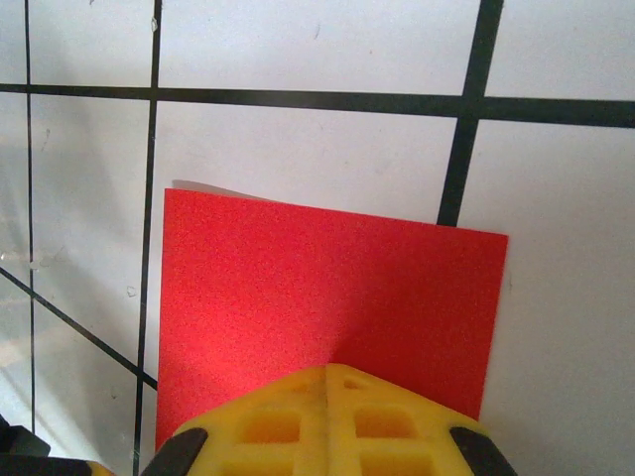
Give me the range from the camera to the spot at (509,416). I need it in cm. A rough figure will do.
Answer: Around 7 cm.
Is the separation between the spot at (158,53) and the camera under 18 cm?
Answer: Yes.
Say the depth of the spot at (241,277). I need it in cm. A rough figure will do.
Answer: Looks like 11 cm.
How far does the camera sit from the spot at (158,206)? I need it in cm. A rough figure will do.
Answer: Roughly 13 cm from the viewpoint.
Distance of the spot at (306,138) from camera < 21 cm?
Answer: Yes.
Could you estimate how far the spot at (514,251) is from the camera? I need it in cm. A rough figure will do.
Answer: Close to 7 cm.
